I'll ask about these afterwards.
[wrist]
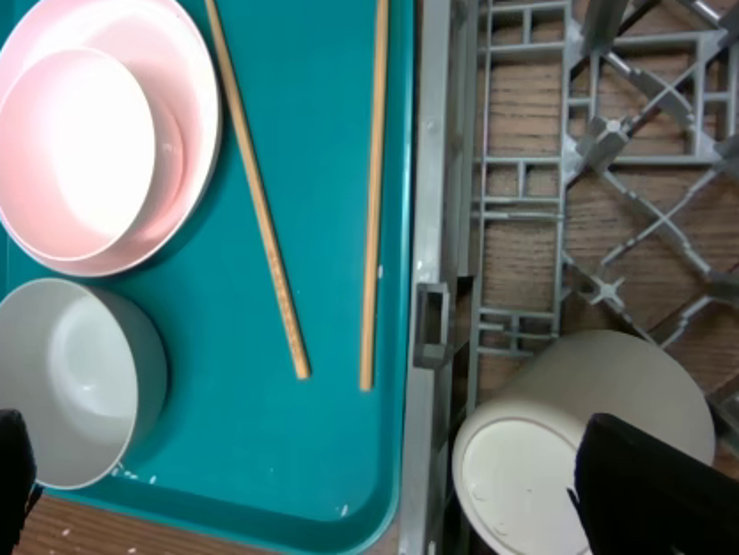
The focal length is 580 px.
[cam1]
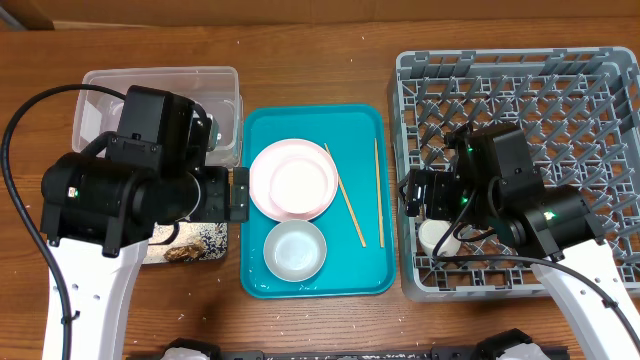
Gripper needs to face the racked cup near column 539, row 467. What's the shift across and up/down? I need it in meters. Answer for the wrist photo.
Jog 0.07 m right and 0.07 m down.

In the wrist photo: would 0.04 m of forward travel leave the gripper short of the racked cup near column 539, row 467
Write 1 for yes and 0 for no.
1

